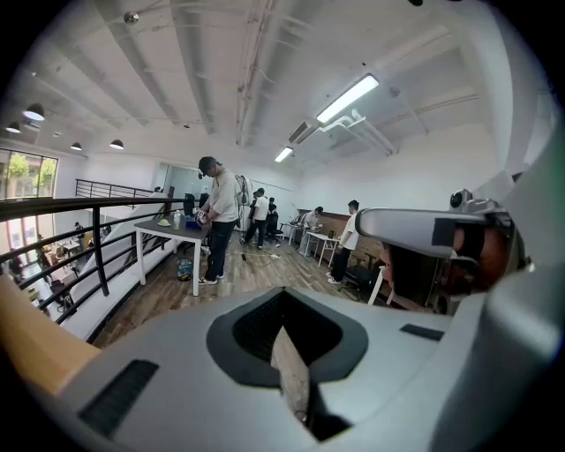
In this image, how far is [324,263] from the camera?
11.542 ft

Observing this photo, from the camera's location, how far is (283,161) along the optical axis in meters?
4.983

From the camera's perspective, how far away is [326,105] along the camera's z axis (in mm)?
1974

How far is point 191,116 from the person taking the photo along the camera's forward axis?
2.878 m

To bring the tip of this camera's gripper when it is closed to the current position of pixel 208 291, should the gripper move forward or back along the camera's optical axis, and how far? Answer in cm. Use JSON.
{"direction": "forward", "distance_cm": 133.7}

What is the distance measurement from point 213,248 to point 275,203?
3.784 meters

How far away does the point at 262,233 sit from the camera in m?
3.675

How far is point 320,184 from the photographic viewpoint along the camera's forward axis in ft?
13.544

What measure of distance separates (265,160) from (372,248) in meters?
4.487

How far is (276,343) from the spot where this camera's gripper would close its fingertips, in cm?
136.6

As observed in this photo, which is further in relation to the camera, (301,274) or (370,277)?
(301,274)

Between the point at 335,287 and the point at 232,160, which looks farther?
the point at 232,160

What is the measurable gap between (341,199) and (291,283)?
244.0cm

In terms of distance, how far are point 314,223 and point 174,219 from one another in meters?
3.330

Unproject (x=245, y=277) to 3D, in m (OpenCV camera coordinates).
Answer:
(-0.575, 0.882, 2.036)

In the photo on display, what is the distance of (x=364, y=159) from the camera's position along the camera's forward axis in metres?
2.631

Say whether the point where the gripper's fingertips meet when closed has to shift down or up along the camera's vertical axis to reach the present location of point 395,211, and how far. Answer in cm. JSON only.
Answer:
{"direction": "up", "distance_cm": 6.2}

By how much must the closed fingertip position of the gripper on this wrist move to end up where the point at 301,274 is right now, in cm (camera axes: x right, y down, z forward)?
(40.0, 99.1, 246.3)

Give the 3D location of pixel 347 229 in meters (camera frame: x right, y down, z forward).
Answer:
(1.197, 0.118, 2.264)

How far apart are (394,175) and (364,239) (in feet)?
4.752

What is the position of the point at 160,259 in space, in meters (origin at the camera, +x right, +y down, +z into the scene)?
(-1.845, 0.545, 1.581)

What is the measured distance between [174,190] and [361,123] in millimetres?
5779

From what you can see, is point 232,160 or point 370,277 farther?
point 232,160

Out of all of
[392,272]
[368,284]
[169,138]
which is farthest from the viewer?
[169,138]

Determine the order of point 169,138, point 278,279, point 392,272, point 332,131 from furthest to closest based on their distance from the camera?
point 169,138 → point 332,131 → point 278,279 → point 392,272

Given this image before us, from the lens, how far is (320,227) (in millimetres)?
3726

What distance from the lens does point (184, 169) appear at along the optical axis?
4099mm
